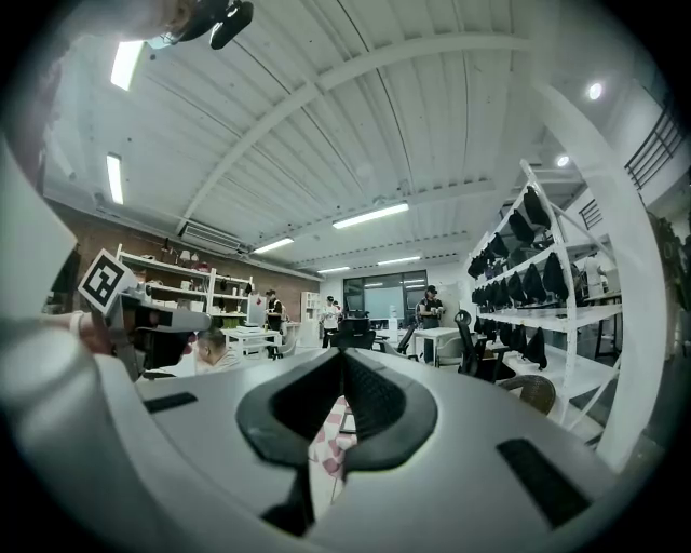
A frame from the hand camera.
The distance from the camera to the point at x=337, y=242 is 412 centimeters.
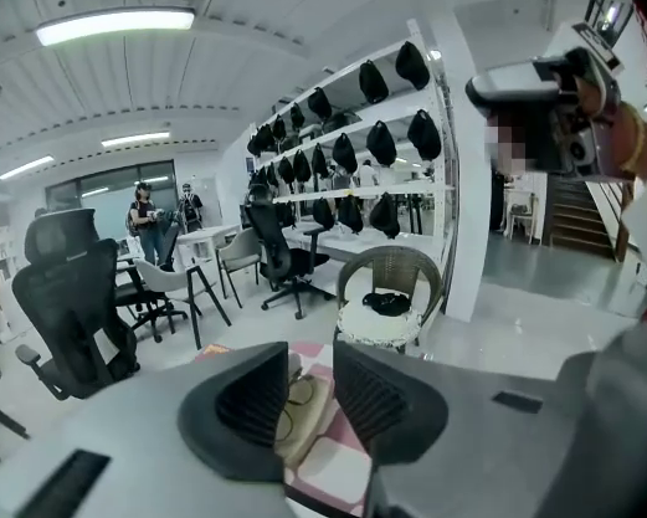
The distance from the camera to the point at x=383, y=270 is 114 centimeters.
